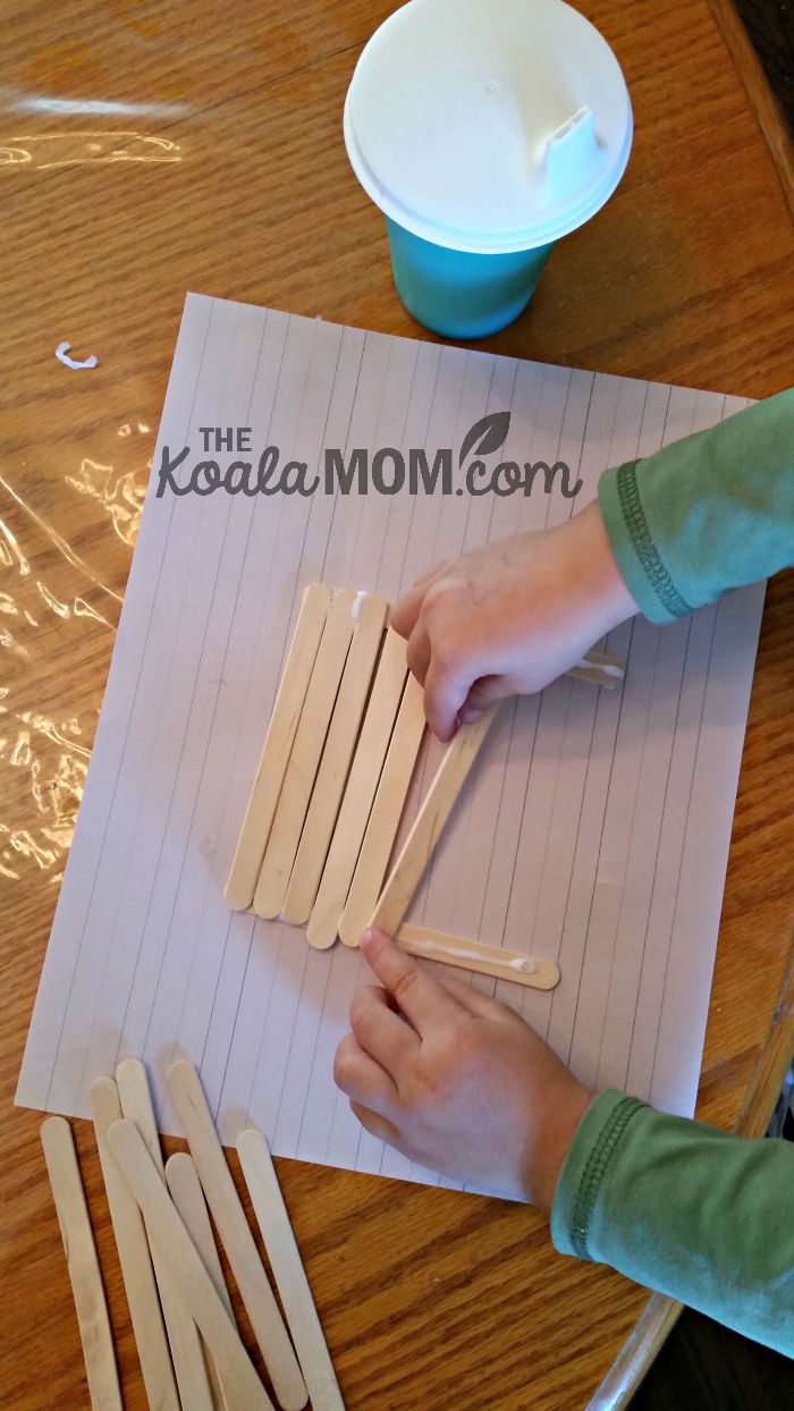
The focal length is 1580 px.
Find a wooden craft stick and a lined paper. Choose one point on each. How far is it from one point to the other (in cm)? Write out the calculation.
Wooden craft stick: pixel (335, 759), depth: about 53.4 cm
Lined paper: pixel (525, 817), depth: about 53.2 cm
Difference in the image plane: about 6.7 cm
Depth difference = 53.4 - 53.2 = 0.2 cm
Total distance = sqrt(difference in the image plane^2 + depth difference^2) = sqrt(6.7^2 + 0.2^2) = 6.7 cm
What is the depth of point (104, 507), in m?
0.538
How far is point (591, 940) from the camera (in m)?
0.526
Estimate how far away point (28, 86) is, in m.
0.536
